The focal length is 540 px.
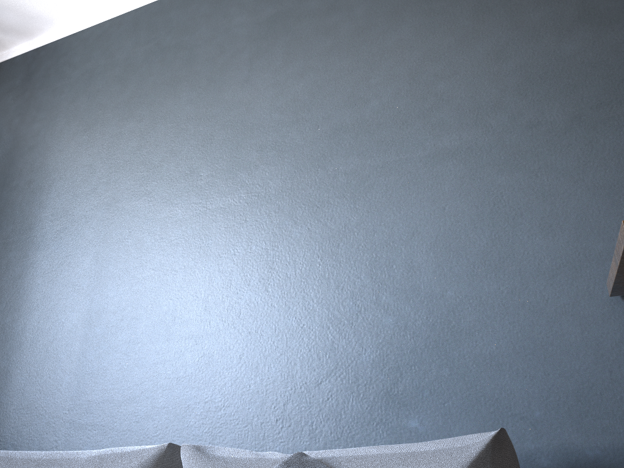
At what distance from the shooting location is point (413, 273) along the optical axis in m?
1.72

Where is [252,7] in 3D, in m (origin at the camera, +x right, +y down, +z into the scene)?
(-0.27, -1.03, 2.49)

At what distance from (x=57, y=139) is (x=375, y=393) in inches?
80.6

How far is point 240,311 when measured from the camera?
1.93 meters

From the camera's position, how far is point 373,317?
172 cm

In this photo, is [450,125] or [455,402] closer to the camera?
[455,402]

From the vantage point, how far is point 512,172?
1713mm

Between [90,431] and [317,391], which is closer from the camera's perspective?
[317,391]

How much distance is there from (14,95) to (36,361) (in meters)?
1.59

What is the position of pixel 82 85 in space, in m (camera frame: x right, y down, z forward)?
(-1.18, -0.76, 2.79)

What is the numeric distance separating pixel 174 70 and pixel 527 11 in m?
1.54

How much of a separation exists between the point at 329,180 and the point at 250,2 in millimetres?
1068

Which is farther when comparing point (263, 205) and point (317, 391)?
point (263, 205)

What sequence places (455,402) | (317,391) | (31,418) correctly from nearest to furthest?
(455,402)
(317,391)
(31,418)

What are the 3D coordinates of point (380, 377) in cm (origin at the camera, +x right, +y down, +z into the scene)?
(21, 44, 164)

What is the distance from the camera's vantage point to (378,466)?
4.04ft

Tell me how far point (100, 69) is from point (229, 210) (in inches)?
49.4

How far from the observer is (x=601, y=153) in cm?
162

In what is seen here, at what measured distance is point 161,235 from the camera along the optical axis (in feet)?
7.24

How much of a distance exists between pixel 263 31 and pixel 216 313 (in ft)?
4.15

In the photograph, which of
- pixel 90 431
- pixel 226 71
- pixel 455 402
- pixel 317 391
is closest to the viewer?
pixel 455 402

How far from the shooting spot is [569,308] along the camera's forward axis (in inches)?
59.3

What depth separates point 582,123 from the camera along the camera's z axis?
5.51 feet
